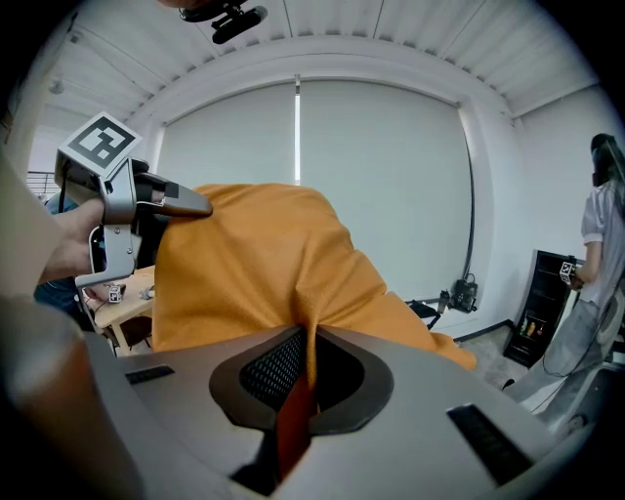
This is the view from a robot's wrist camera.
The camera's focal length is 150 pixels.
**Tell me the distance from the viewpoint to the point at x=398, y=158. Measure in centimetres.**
100.6

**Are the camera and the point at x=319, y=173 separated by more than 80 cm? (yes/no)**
Yes

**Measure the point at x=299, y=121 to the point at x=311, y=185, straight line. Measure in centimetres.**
56.9

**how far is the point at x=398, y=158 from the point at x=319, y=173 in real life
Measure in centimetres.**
68.4

